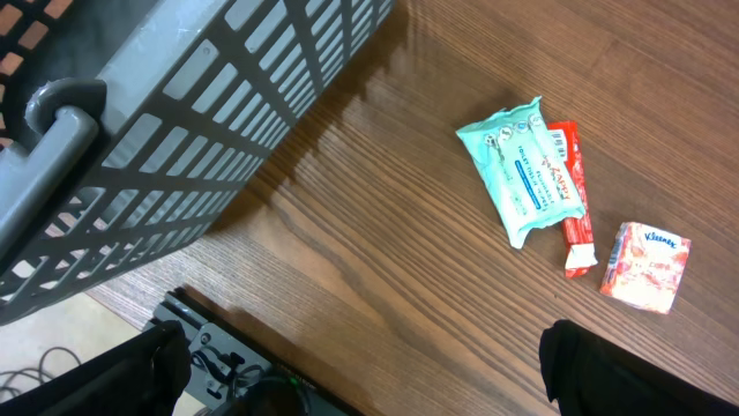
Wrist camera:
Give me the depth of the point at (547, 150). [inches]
13.4

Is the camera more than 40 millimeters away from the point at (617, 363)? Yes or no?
Yes.

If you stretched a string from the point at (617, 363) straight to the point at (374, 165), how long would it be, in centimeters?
31.6

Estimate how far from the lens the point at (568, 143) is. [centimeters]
36.7

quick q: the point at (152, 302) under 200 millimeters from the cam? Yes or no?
No.

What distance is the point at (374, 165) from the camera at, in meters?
0.377

